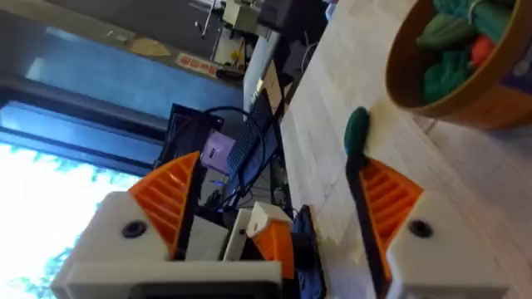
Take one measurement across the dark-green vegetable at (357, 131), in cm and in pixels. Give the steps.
Physical size ≈ 3.7 cm
Endpoints: (345, 129), (367, 134)
Size in pixels = √((367 - 345)² + (134 - 129)²) = 23 px
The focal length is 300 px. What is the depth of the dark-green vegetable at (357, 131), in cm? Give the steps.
Depth = focal length × physical size / size in pixels = 300 × 3.7 / 23 = 48.3 cm
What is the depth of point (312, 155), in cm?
70.4
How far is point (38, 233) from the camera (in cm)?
300.4
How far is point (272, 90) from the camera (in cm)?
181.0
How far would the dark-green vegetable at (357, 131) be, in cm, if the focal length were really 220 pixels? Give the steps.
Depth = focal length × physical size / size in pixels = 220 × 3.7 / 23 = 35.4 cm
